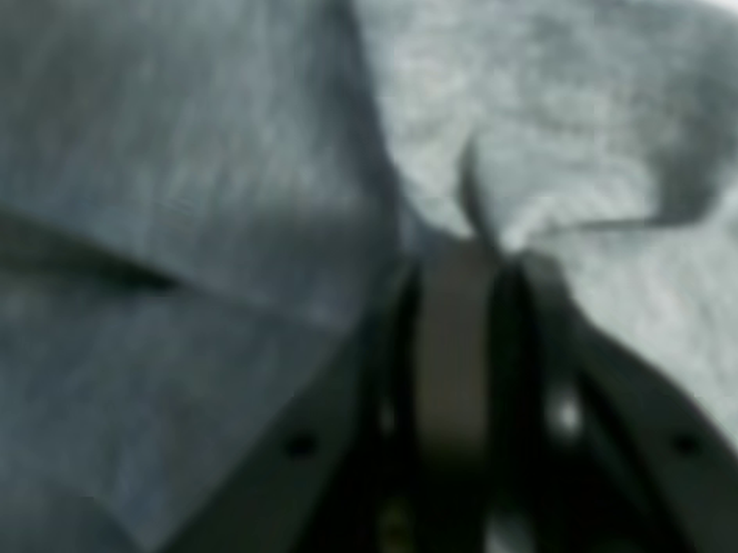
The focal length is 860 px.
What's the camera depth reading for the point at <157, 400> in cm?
14.1 cm.
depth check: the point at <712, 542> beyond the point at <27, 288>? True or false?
False.
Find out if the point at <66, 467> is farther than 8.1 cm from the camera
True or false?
True.
